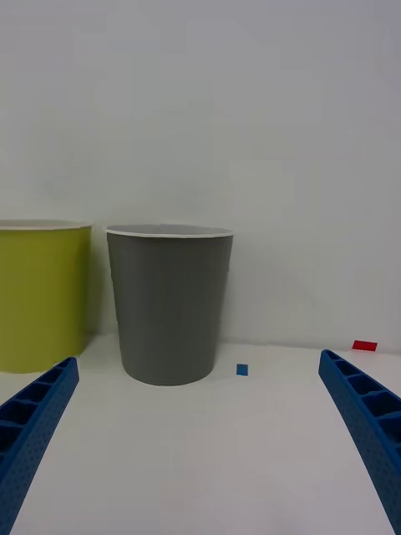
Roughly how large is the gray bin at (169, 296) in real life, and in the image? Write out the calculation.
Physical span ~ 28.1 cm
Edges: (170, 225), (170, 384)
Apparent span = 384 - 225 = 159 px
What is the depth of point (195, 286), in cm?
45.8
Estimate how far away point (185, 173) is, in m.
0.590
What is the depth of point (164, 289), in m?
0.449
